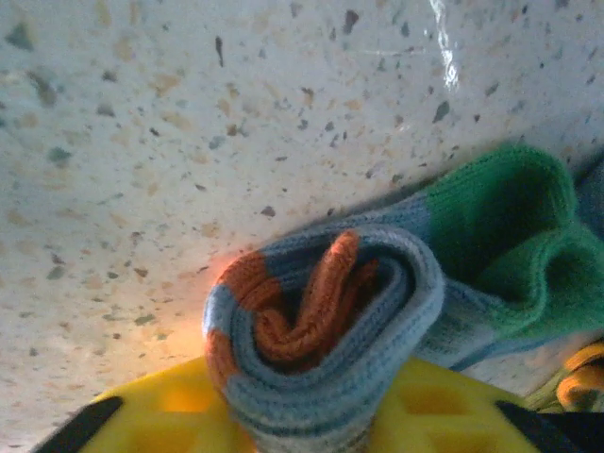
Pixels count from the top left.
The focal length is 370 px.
If I'm looking through this camera, how far away is the speckled pale tabletop located at (189, 142) (inches)?
Approximately 2.3 inches
Estimate the camera's range to the grey-blue knit sock located at (406, 283). (in inches)
Approximately 2.9 inches
dist the spot at (352, 197) to the grey-blue knit sock located at (406, 283) (inches)?
Approximately 0.8 inches
I'm wondering how far the spot at (358, 411) is from the speckled pale tabletop located at (189, 142). (in inches)
Approximately 2.0 inches
Work out how far the spot at (364, 153) is from the spot at (440, 135). (in inches)
Approximately 0.7 inches
